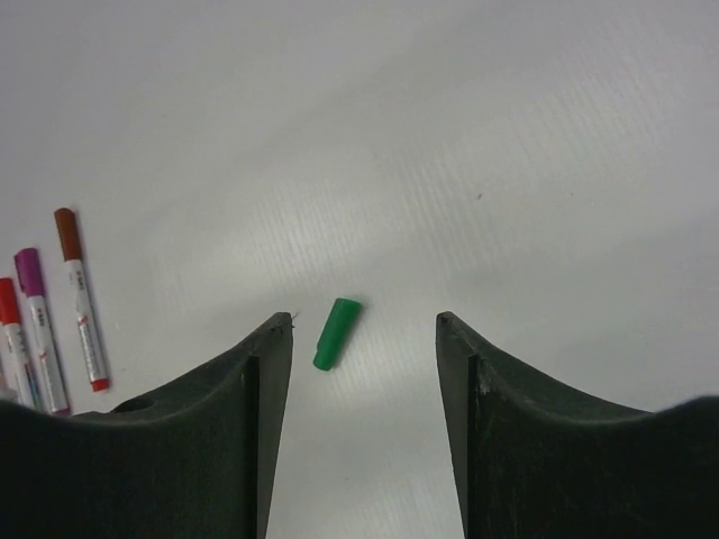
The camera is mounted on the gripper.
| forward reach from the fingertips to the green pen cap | 1.9 inches |
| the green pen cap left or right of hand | Left |
